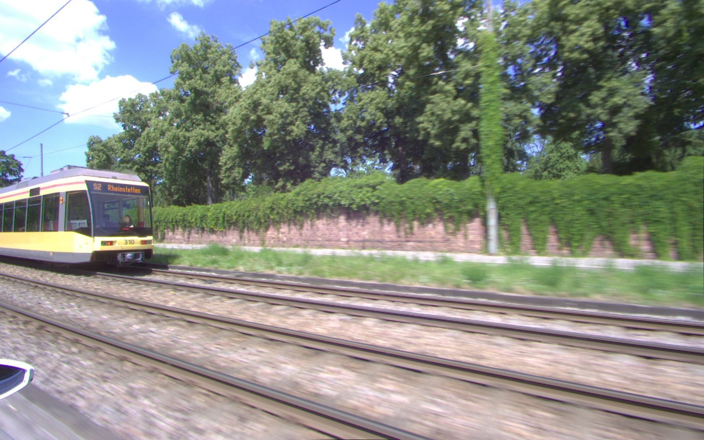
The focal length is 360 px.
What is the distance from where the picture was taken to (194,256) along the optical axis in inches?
568

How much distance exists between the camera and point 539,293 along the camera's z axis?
22.3 ft

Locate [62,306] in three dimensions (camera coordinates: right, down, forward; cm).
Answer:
(-593, 157, 737)

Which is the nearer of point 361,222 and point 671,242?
point 671,242

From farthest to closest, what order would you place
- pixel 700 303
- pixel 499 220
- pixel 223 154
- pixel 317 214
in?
1. pixel 223 154
2. pixel 317 214
3. pixel 499 220
4. pixel 700 303

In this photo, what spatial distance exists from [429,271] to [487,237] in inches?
246

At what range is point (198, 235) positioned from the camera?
2642 cm

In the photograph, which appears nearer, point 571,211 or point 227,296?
point 227,296

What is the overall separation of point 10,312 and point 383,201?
13.0 metres

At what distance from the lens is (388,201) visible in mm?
16638

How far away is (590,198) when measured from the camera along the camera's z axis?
1214 cm

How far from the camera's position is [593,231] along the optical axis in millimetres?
12228

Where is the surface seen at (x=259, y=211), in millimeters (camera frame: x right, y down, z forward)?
(-5648, -929, 21966)

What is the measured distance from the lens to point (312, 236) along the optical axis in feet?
65.1

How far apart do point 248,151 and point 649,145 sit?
24761 mm

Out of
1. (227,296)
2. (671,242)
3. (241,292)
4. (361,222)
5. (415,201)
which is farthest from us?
(361,222)

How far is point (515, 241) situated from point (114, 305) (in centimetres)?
1268

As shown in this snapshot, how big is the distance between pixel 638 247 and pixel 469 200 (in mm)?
5610

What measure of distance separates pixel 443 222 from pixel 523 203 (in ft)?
10.6

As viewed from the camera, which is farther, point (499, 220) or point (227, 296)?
point (499, 220)

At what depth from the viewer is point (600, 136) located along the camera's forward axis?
796 inches

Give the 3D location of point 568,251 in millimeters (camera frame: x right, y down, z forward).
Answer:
(7662, 837, 12734)

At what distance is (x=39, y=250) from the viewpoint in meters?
13.1
